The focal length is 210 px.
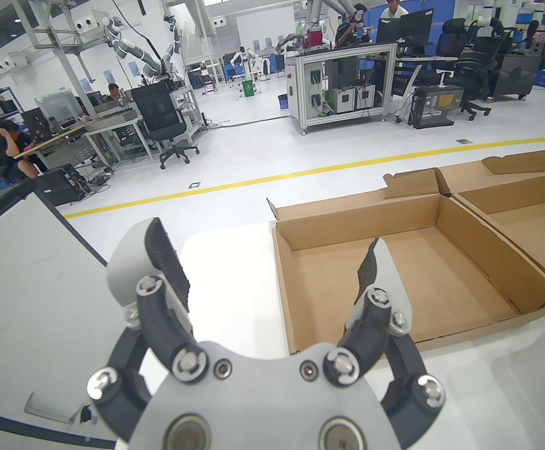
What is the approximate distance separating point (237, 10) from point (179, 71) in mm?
2900

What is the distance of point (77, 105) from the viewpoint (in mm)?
3082

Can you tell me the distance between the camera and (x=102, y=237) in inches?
71.54

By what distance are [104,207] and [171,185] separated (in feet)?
2.643

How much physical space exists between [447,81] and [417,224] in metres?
3.632

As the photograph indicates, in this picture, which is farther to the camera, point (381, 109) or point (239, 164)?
point (381, 109)

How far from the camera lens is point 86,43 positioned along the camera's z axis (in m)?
2.832

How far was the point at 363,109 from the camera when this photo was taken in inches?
107.46

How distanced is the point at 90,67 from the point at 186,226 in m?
4.193

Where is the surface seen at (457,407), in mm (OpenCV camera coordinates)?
(205, 192, 189)

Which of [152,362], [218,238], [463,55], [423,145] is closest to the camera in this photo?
[152,362]

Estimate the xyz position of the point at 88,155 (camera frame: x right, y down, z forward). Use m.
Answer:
(-2.907, -1.181, 3.173)

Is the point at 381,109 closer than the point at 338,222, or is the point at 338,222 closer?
the point at 338,222

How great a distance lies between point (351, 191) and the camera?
1.702 metres

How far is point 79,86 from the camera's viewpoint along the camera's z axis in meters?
3.006

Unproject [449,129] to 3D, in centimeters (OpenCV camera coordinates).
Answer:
(219.8, -117.1, 227.5)

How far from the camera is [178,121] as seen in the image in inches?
109.47

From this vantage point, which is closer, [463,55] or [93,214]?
[93,214]

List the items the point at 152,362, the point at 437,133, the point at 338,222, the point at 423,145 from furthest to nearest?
the point at 437,133 → the point at 423,145 → the point at 338,222 → the point at 152,362

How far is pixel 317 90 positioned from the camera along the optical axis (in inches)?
105.08

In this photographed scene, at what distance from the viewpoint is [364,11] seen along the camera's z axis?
241.2cm

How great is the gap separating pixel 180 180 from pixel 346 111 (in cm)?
238.7

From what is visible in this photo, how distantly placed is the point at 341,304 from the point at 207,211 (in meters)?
1.696
